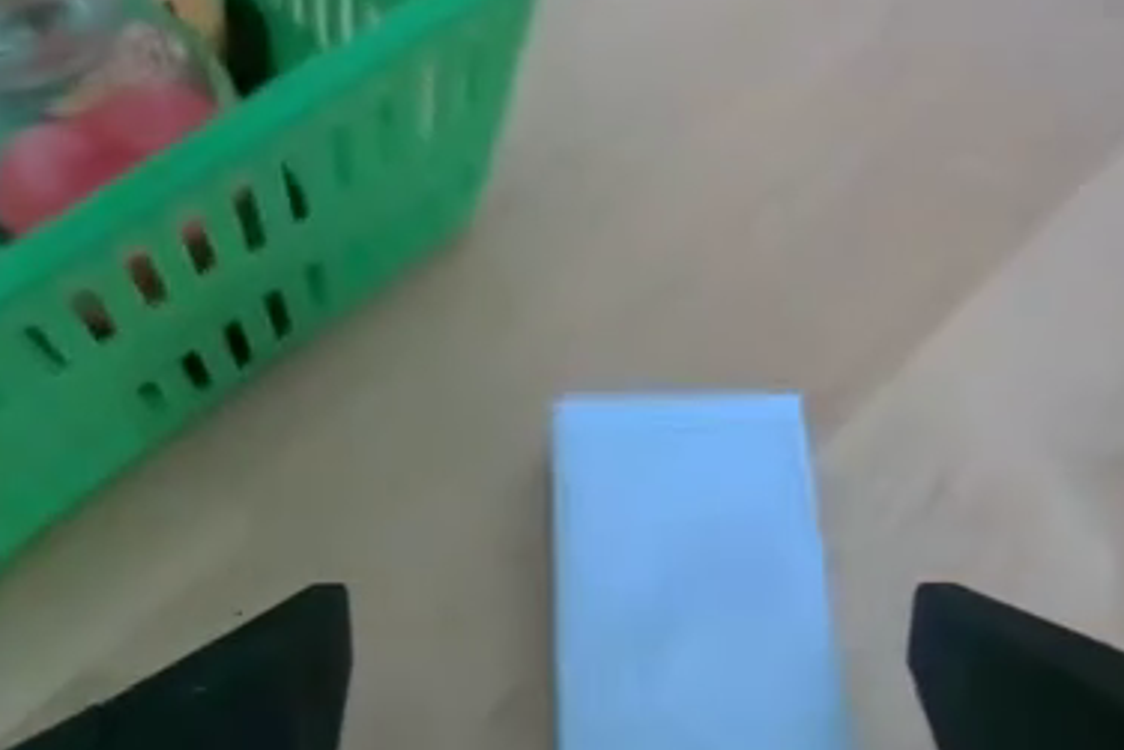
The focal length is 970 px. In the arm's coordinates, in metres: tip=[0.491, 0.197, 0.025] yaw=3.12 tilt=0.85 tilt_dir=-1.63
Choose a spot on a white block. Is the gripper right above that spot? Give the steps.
White block: at (703, 631)
Spot straight below the gripper: (622, 625)
Offset right in the picture ≈ 0.010 m
Offset up in the picture ≈ -0.001 m
Picture right, in the arm's axes = (cos(yaw), sin(yaw)) = (cos(3.12), sin(3.12)) = (-1.000, 0.022)
Picture up, in the arm's axes = (-sin(yaw), cos(yaw)) = (-0.022, -1.000)
Move = offset right * picture right + offset up * picture up = 0.010 * (-1.000, 0.022) + (-0.001) * (-0.022, -1.000) = (-0.010, 0.001) m
Target = tip + move = (0.491, 0.197) + (-0.010, 0.001) = (0.481, 0.198) m
Distance to move = sqrt((-0.010)^2 + 0.001^2) = 0.010 m
Lined up (within 0.02 m)? 0.010 < 0.02, so yes
